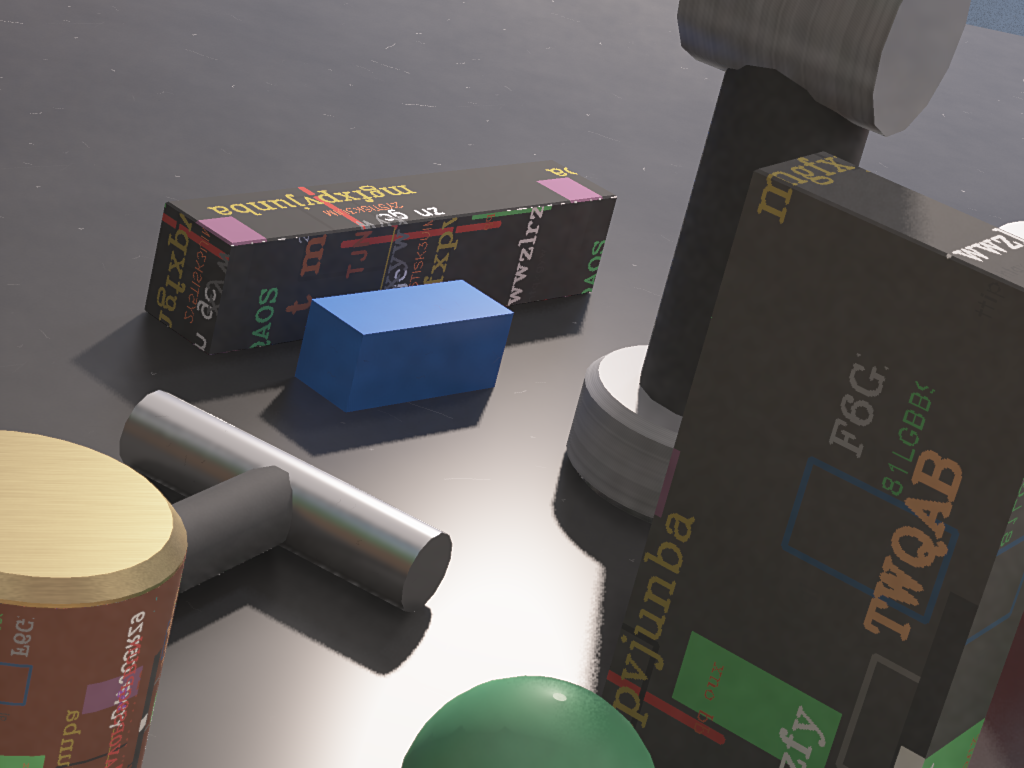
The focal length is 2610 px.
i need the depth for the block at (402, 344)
0.920 metres

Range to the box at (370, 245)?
0.966 metres

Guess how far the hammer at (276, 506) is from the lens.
0.793 metres

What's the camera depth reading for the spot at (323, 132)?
1.180 metres

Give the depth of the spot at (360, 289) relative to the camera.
0.973 metres

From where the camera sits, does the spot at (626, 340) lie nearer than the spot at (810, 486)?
No

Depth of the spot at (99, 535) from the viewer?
0.566 metres

